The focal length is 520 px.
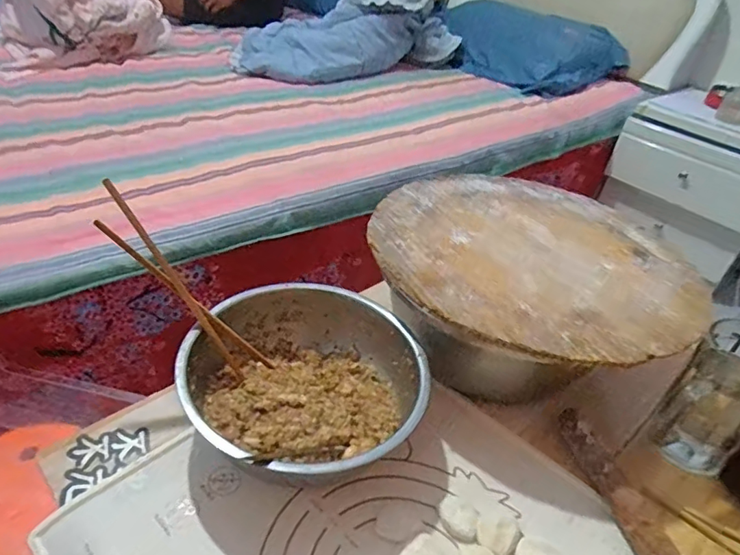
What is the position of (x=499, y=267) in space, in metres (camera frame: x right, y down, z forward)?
(0.136, -0.011, 0.564)

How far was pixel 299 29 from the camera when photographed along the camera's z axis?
1619mm

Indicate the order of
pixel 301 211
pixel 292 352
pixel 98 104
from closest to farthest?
pixel 292 352 < pixel 301 211 < pixel 98 104

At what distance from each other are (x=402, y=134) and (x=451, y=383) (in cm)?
86.7

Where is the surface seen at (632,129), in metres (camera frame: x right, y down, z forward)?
(0.803, -0.454, 1.668)

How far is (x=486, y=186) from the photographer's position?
731 mm

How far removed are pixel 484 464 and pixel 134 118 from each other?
3.339ft

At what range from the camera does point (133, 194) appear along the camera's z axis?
35.64 inches

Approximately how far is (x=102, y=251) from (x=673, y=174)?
1585 millimetres

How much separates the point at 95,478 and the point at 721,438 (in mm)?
587

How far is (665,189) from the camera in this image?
5.403 feet

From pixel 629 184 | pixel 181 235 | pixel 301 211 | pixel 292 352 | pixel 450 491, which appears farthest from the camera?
pixel 629 184

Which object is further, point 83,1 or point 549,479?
point 83,1

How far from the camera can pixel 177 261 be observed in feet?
2.81

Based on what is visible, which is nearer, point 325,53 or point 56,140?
point 56,140

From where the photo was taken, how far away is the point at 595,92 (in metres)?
1.68

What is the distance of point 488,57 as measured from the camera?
1.81 meters

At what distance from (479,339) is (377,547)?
197 mm

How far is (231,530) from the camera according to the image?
0.43m

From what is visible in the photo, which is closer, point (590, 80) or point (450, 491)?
point (450, 491)

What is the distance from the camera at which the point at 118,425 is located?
49.0cm

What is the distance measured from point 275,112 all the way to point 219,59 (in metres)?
0.37

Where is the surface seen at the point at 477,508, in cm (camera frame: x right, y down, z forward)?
(9.4, 20.5, 47.0)
